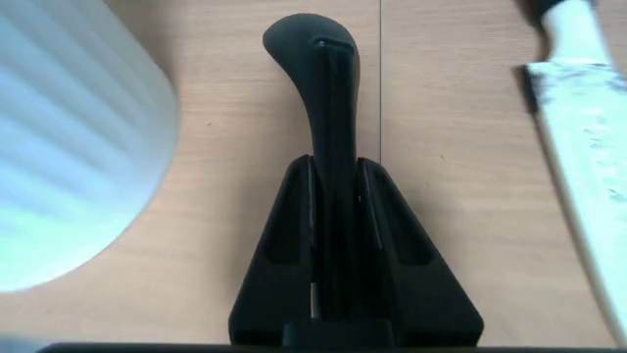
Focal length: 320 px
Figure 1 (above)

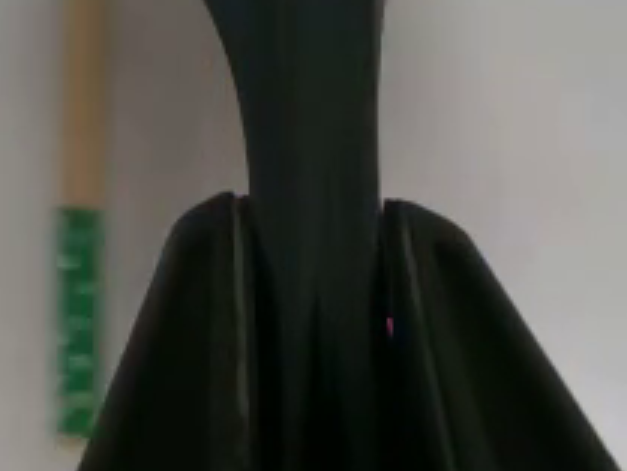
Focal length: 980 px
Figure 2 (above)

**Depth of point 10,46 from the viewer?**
31.3 cm.

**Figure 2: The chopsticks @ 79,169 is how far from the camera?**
31.8 cm.

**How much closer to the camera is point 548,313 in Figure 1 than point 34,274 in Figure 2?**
13.7 cm.

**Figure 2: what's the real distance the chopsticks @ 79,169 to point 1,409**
8.5 cm.

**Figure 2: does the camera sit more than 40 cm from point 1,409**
Nope.

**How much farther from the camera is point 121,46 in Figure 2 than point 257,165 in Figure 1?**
9.8 cm.

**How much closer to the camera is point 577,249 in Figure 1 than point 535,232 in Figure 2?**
14.7 cm.

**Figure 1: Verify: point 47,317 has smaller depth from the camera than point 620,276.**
Nope.

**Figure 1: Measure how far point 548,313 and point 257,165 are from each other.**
19.8 cm.

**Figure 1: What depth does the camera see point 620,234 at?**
18.8 cm.

